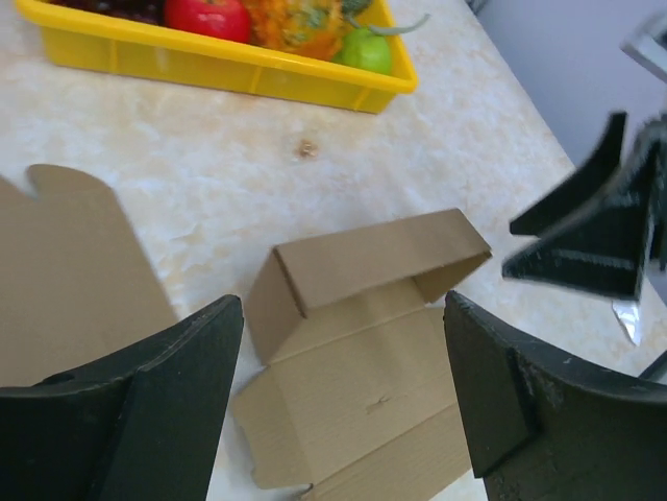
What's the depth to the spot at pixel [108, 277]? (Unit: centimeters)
approximately 28.2 centimeters
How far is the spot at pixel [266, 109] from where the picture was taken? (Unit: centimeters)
approximately 42.6 centimeters
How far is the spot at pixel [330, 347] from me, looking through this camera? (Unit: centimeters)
approximately 34.4 centimeters
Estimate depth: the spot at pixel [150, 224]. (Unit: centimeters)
approximately 32.0 centimeters
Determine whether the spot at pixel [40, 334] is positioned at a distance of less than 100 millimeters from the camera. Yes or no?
no
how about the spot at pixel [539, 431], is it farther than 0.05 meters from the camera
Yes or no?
yes
